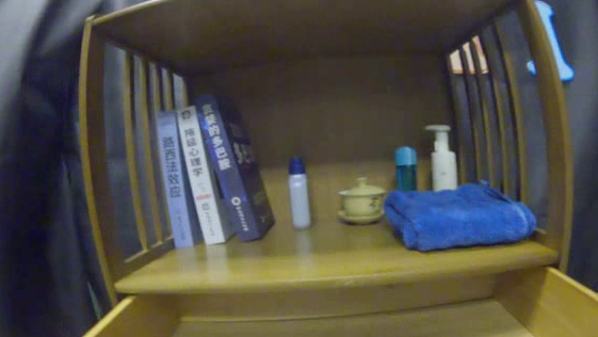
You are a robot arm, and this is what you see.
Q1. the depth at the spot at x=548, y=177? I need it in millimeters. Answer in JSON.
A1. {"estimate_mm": 349}

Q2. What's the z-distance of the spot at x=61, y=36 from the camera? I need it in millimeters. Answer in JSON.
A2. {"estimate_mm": 669}

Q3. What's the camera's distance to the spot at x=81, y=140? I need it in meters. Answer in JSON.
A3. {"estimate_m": 0.352}

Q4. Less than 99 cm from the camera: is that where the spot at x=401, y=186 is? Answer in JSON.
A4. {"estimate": true}

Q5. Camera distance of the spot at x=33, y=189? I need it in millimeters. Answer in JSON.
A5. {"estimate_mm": 599}

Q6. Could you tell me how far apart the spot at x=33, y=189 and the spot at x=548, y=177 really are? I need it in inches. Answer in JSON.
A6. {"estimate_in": 35.9}

